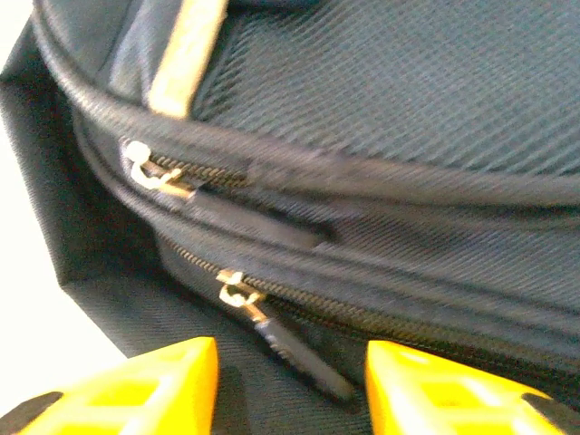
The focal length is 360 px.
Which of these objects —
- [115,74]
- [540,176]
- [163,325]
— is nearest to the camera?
[540,176]

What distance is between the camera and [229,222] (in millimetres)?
90

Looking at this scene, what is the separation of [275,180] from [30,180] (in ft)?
0.318

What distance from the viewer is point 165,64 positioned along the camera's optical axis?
0.081 meters

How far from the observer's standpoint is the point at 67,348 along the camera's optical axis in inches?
7.41

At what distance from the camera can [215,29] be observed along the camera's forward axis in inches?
3.18

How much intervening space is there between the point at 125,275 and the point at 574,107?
0.135m

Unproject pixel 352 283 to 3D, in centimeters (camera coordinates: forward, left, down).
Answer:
(8.6, -1.5, 1.5)

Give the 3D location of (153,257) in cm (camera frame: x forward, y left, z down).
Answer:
(13.0, 5.0, 1.4)

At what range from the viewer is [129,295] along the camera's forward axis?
0.397 ft

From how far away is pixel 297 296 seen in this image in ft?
0.303

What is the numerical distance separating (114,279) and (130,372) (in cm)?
6.7

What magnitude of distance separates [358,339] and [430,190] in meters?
0.046

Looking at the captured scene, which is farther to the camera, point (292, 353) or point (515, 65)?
point (292, 353)

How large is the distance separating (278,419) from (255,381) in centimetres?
1.2

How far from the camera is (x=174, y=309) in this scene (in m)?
0.116

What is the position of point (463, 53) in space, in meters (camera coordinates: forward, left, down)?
(0.074, -0.037, -0.035)

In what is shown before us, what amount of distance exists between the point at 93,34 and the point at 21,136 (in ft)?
0.181

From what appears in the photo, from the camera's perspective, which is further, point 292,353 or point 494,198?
point 292,353

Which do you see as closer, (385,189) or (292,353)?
(385,189)

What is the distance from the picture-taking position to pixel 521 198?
6.6cm

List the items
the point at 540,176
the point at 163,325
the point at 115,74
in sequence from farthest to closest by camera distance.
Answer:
the point at 163,325 > the point at 115,74 > the point at 540,176

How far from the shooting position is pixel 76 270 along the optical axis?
0.418ft
